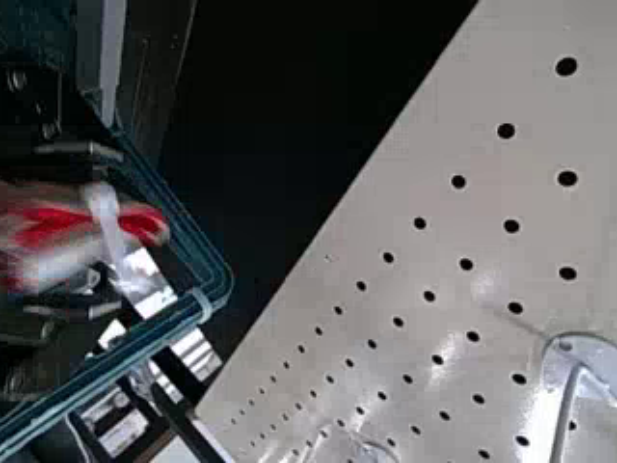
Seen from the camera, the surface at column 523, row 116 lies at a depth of 167 millimetres.
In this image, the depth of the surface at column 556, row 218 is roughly 175 millimetres.
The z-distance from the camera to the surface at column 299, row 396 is 337 millimetres.
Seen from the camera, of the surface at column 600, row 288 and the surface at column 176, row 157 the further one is the surface at column 176, row 157.
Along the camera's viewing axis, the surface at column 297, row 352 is 316 millimetres out.
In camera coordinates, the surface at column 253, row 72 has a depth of 380 millimetres.
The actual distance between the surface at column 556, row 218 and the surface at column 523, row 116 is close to 45 millimetres.
